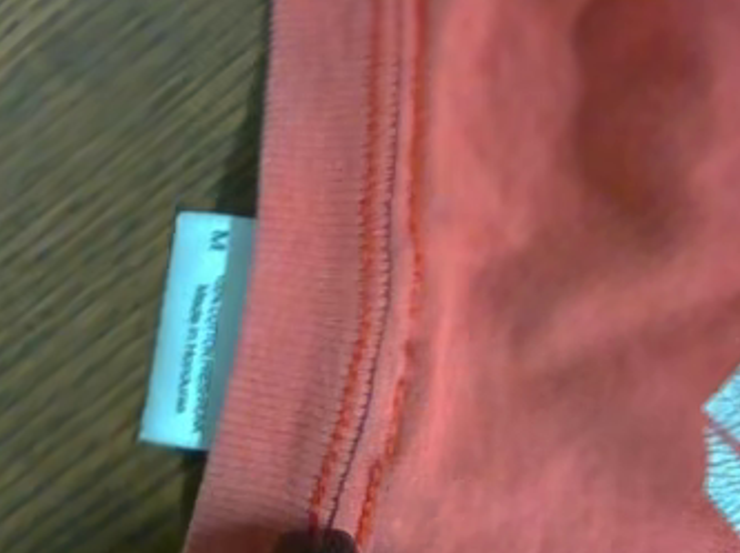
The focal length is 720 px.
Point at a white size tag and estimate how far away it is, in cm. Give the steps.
Location: (196, 329)
Edge pixels: (178, 450), (217, 211)
Apparent size = √((217 - 178)² + (450 - 211)²) = 242 px
Actual size ≈ 3.7 cm
Depth = focal length × actual size / apparent size = 720 × 3.7 / 242 = 11.0 cm
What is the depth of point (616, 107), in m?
0.109
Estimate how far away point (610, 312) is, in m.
0.105
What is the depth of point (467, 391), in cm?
10.3
